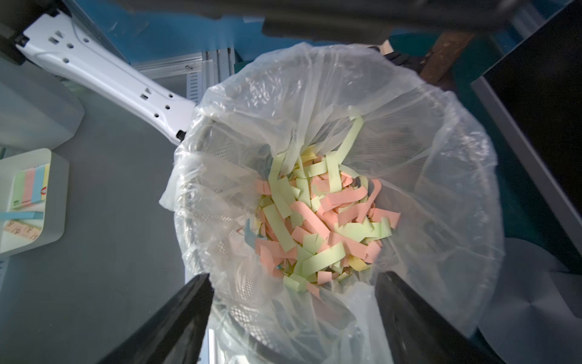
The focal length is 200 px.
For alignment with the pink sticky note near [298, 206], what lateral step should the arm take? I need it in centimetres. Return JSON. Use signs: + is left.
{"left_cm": -0.8}
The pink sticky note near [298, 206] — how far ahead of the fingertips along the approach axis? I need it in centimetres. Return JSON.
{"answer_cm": 19.5}
